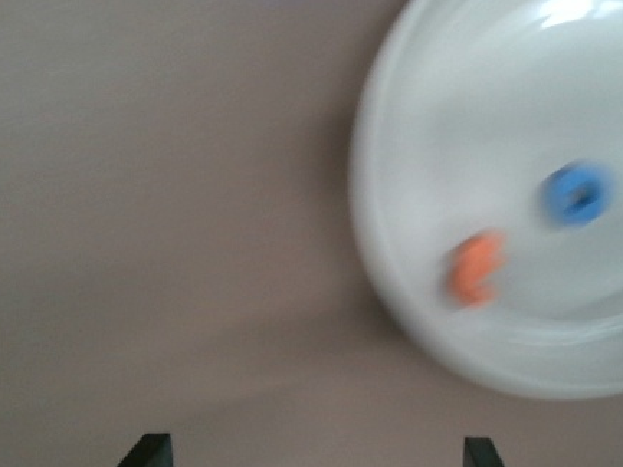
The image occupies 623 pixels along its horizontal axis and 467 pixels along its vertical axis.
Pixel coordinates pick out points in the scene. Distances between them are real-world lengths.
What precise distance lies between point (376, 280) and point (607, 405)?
13.6cm

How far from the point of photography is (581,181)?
0.734ft

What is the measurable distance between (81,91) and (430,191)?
14.3 cm

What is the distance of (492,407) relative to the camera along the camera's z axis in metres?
0.261

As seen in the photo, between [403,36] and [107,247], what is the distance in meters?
0.147

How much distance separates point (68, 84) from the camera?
224 mm

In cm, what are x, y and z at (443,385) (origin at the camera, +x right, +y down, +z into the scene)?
(6.3, 7.3, 25.8)

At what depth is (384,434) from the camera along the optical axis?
0.265 metres

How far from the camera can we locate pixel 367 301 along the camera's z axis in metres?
0.247

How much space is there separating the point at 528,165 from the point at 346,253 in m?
0.085

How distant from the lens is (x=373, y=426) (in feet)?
0.866

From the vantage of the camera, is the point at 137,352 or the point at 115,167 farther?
the point at 137,352

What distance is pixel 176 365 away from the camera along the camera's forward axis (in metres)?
0.256

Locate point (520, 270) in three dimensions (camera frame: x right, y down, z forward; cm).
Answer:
(9.2, 1.6, 23.8)

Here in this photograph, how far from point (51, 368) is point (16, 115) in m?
0.110

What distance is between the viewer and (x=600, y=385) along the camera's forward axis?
234 millimetres

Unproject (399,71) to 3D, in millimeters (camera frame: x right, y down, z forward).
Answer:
(32, -59, 203)

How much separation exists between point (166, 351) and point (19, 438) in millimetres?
84

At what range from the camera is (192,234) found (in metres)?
0.239

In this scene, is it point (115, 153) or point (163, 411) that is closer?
point (115, 153)

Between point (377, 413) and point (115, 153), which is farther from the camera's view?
point (377, 413)
